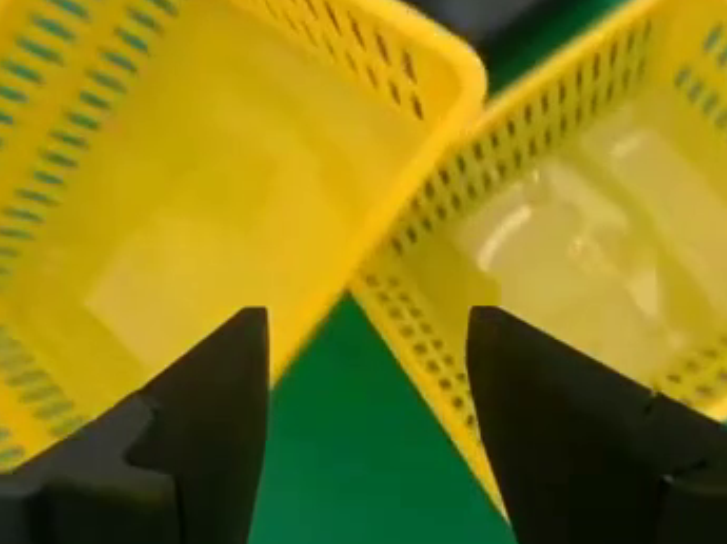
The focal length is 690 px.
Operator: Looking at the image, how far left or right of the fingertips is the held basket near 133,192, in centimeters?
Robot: 6.2 cm to the left
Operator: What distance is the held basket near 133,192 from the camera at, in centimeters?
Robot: Approximately 20.6 cm
